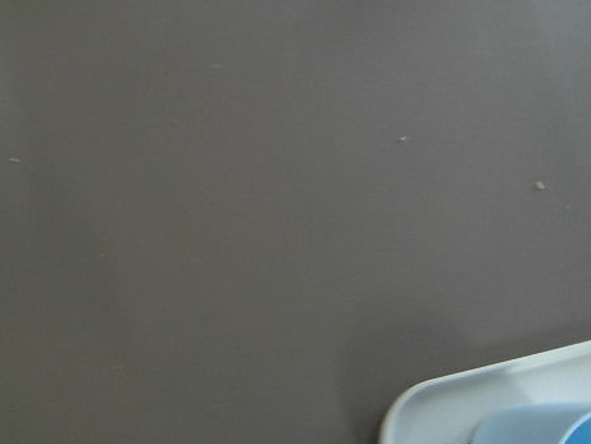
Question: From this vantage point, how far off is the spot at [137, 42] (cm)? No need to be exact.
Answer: I'd estimate 32 cm.

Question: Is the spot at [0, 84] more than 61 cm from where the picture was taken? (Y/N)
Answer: N

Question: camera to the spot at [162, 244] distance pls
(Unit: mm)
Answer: Roughly 304 mm.

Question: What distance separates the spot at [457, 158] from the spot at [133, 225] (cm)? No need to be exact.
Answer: Estimated: 18 cm.

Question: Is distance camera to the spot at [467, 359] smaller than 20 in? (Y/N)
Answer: Y

